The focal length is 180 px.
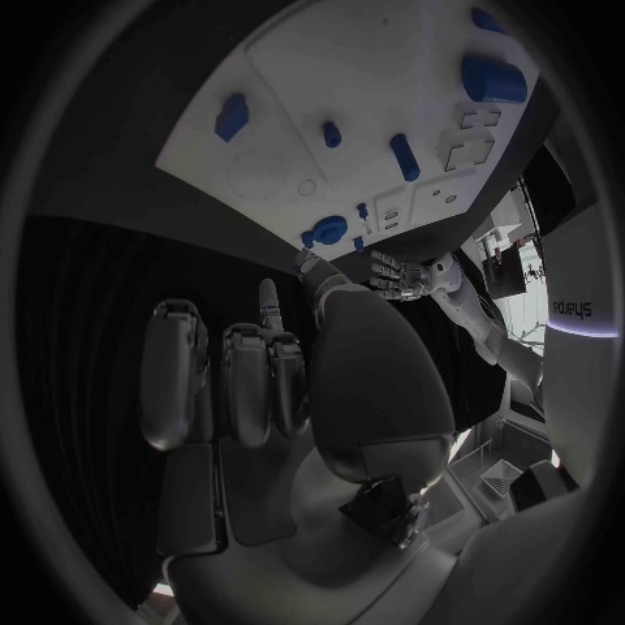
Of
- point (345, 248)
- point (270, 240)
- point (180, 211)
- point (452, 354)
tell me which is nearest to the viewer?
point (180, 211)

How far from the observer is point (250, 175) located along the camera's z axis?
0.156 meters

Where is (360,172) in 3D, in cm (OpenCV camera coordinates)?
(5.9, -12.6, 16.9)

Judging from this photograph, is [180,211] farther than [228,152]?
Yes

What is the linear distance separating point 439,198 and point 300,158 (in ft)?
0.811

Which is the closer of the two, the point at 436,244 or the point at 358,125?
the point at 358,125

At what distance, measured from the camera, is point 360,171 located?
167mm

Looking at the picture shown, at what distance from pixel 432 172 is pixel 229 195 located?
0.895 ft

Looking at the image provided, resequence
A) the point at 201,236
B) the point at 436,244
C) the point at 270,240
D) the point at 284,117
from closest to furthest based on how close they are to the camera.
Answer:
1. the point at 284,117
2. the point at 201,236
3. the point at 270,240
4. the point at 436,244

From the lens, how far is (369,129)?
0.117 meters

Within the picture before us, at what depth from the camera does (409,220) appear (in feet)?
0.976

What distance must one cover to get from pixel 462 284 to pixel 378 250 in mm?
268

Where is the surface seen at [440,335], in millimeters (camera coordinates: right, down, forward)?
(969, 137, 1055)

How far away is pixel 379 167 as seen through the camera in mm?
162

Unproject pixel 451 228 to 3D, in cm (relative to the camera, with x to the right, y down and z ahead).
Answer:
(38.7, -18.0, 35.8)

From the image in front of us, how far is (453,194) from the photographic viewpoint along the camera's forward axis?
214 millimetres

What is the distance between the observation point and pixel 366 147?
136mm

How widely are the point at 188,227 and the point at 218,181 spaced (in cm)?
8.7

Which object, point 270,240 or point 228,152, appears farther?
point 270,240

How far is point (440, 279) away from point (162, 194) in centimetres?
56.4

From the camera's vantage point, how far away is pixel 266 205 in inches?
8.09

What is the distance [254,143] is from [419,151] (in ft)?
0.614

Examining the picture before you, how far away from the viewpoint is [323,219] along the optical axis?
0.263 m
